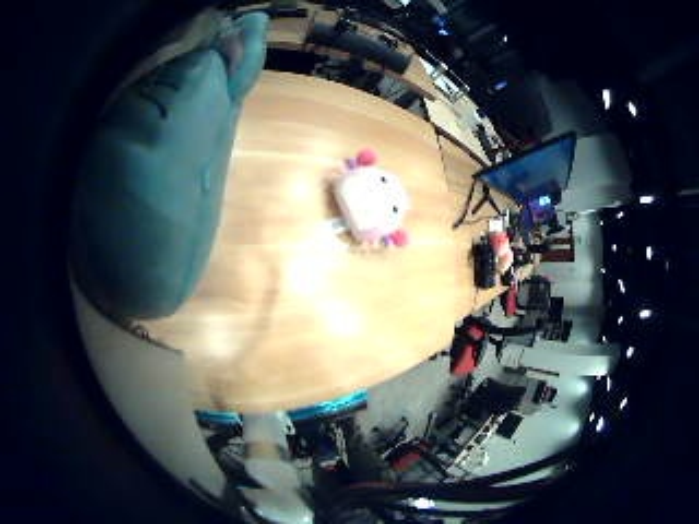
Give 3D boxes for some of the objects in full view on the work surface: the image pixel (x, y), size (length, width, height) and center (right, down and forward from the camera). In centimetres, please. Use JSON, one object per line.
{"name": "white pink plush toy", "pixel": [374, 204], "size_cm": [17.7, 9.9, 9.1], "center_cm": [2.7, -10.0, 26.1]}

